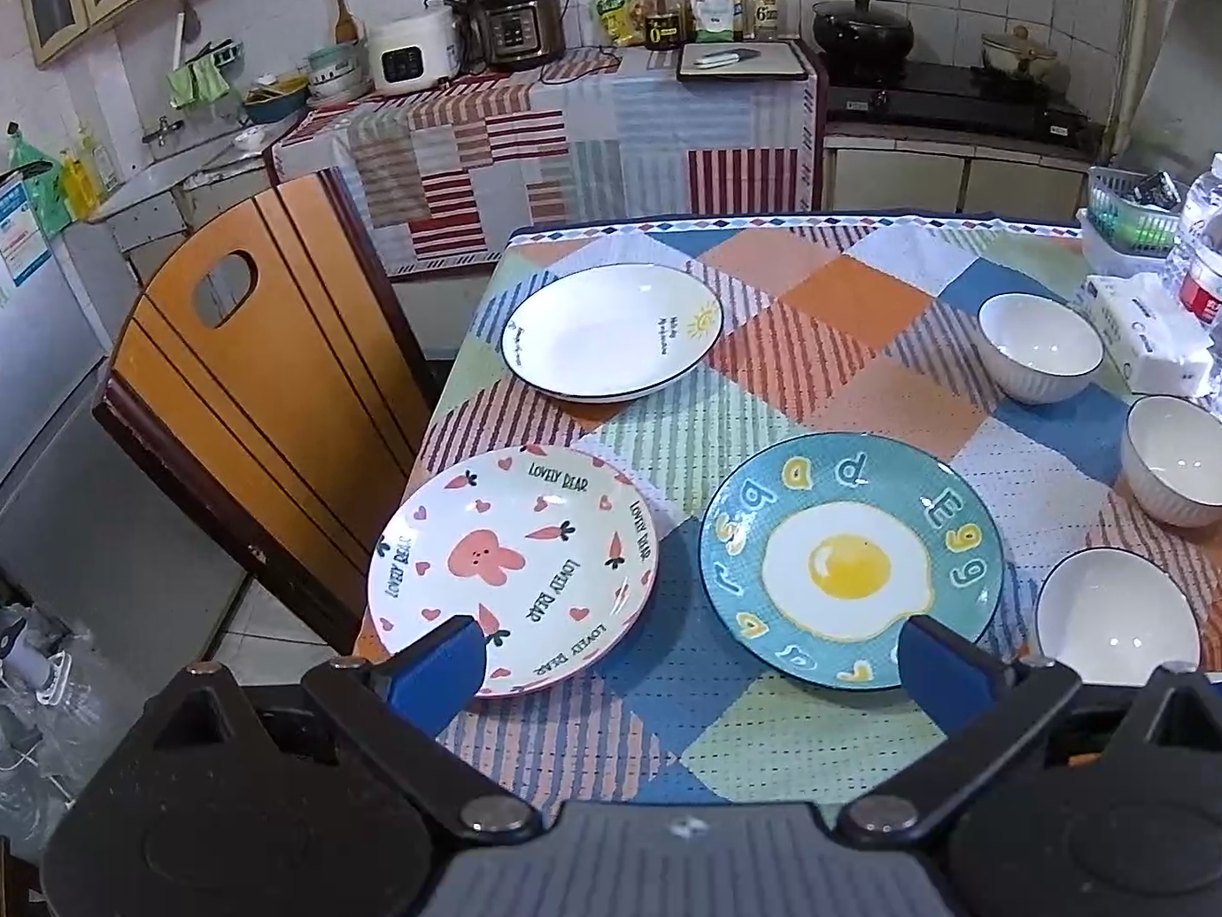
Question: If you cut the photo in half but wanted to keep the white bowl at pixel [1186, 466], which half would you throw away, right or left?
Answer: left

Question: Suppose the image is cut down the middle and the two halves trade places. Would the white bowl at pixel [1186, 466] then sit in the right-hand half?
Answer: no

